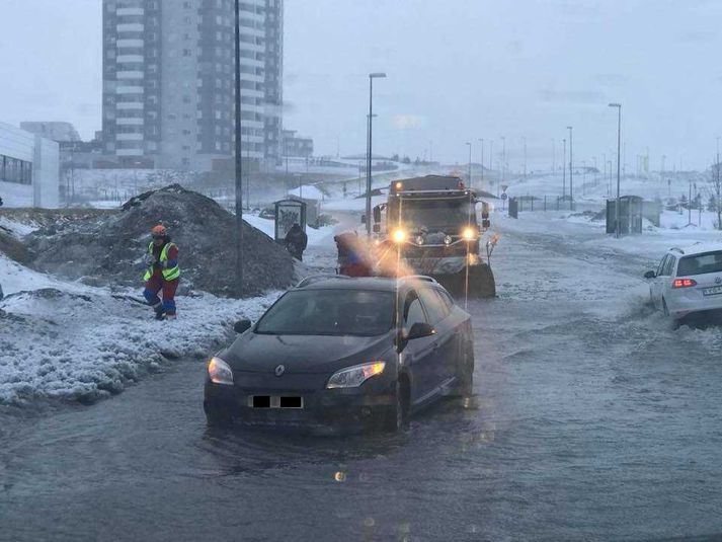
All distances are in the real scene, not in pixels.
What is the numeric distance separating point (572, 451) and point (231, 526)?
335 cm

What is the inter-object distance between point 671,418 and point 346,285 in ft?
11.2

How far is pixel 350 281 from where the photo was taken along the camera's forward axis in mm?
11086

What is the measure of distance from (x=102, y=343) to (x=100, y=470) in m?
5.95

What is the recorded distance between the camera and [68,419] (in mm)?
10031

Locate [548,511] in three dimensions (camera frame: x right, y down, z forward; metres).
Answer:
(1.19, 1.53, 6.79)

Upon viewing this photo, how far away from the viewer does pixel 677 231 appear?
70.1 metres

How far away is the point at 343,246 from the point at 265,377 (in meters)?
13.8

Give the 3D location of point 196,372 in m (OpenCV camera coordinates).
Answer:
(-2.06, 1.27, 13.35)

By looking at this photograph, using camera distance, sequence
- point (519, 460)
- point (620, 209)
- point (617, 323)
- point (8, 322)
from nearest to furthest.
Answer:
1. point (519, 460)
2. point (8, 322)
3. point (617, 323)
4. point (620, 209)

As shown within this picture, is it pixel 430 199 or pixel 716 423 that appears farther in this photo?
pixel 430 199

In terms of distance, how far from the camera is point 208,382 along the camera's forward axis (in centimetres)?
932

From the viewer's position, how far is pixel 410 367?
9547 millimetres

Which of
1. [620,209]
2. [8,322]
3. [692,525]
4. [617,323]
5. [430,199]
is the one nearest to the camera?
[692,525]

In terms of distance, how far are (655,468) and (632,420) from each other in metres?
2.04

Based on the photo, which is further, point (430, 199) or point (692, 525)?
point (430, 199)

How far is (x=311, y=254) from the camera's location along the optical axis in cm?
4397

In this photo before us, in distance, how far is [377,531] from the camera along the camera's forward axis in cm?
628

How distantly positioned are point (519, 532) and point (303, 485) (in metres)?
1.78

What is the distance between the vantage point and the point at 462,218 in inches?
1063

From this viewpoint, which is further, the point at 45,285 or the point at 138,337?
the point at 45,285

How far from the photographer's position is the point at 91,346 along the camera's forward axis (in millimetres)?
13484

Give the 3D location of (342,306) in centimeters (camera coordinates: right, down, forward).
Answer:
(-18, 35, 1040)
